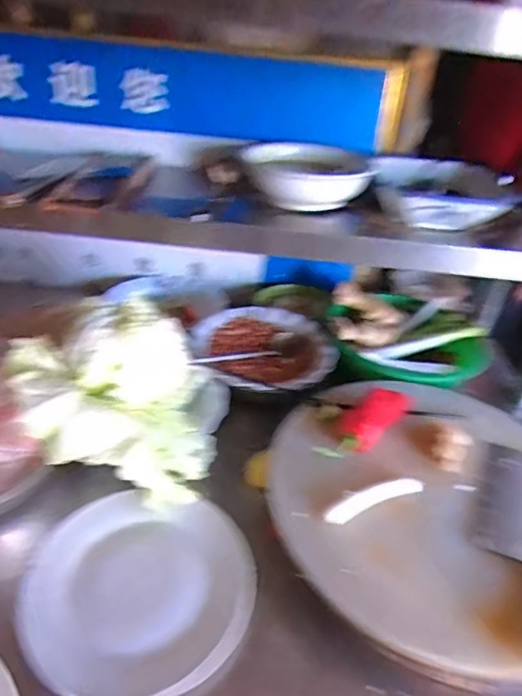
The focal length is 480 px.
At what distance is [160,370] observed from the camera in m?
0.651

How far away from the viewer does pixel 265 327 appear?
935 millimetres

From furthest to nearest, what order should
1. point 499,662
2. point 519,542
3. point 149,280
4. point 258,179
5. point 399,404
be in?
point 149,280
point 258,179
point 399,404
point 519,542
point 499,662

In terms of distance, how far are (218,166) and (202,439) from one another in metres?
0.522

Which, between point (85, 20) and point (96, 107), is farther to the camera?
point (96, 107)

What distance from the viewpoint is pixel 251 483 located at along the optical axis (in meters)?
0.674

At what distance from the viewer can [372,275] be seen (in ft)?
3.630

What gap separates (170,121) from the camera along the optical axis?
1.165m

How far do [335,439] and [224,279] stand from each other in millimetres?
575

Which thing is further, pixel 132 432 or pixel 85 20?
pixel 85 20

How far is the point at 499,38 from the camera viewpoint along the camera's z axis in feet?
2.528

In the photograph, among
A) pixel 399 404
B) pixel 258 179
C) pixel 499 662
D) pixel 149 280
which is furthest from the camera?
pixel 149 280

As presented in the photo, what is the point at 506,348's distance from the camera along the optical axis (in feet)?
3.576

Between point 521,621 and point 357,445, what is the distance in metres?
0.250

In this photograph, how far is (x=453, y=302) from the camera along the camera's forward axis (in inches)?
44.32

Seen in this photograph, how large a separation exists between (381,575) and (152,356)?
380 mm

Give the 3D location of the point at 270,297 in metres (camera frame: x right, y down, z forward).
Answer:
(0.022, -0.114, 1.086)

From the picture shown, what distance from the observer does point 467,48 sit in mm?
770

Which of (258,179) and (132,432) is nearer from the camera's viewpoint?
(132,432)

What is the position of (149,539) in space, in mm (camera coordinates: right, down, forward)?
(-141, 244, 611)

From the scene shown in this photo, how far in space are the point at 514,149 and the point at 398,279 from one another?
2.342 feet

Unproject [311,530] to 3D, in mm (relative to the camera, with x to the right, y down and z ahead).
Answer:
(56, 204, 537)

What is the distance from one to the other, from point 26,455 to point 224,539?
10.30 inches
